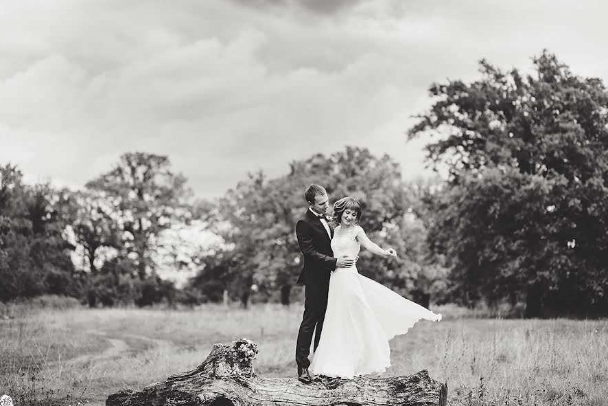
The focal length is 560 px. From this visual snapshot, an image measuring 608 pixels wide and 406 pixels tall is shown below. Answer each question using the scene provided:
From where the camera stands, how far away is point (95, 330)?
19.6 metres

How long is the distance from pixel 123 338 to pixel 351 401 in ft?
44.8

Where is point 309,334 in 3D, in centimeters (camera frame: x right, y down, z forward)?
(6, 166, 706)

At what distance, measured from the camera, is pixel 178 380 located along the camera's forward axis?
6359 millimetres

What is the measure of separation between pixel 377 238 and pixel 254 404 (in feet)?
86.7

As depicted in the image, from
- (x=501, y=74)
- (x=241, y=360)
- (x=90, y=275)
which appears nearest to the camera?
(x=241, y=360)

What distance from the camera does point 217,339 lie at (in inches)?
686

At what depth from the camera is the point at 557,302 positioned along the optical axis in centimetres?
2137

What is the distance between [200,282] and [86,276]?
8.96m

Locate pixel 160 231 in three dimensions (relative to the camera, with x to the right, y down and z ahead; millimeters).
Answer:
(-10498, 2106, 40871)

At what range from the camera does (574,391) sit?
7827mm

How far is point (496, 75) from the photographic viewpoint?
895 inches

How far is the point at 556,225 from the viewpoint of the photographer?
62.8 ft

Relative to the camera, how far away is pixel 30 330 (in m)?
16.0

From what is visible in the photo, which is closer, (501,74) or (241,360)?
(241,360)

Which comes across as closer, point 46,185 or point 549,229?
point 549,229

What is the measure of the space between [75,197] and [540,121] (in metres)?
30.3

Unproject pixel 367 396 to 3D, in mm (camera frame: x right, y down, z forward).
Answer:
(696, 2122, 6133)

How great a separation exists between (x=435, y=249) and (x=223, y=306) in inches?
720

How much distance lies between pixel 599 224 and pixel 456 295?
9.61m

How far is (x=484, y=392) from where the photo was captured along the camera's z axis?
26.3 feet

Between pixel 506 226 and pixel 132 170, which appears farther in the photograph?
pixel 132 170

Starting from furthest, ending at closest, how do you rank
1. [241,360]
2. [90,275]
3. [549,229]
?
1. [90,275]
2. [549,229]
3. [241,360]
